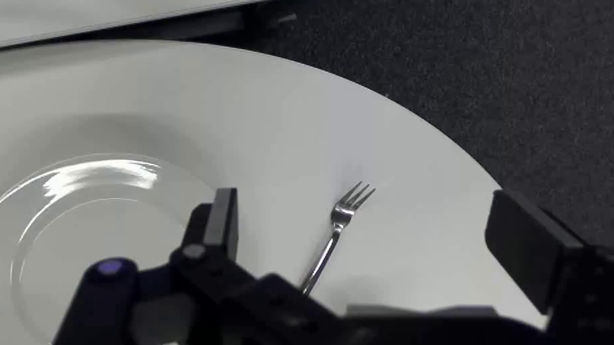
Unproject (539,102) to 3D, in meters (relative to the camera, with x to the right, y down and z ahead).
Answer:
(0.737, -0.227, 1.526)

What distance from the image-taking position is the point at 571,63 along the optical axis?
1.535 metres

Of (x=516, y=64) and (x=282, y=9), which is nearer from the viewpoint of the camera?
(x=282, y=9)

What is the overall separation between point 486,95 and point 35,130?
133.8 cm

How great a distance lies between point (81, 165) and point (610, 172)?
1.795 meters

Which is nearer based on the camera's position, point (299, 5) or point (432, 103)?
point (299, 5)

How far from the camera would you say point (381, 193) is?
1.736 ft

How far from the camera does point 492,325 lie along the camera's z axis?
9.0 centimetres

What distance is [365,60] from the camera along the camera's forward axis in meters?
1.304

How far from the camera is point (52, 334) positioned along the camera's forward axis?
0.431 metres

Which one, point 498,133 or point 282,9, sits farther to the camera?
point 498,133

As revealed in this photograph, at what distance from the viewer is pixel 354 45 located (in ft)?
4.216

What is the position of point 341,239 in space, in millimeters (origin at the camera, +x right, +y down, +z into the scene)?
(38, 75, 525)

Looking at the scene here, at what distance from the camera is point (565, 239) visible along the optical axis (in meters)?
0.126

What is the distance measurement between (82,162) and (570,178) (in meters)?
1.651

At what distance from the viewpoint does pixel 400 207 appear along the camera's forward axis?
54.2 cm

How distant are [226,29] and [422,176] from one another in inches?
26.26
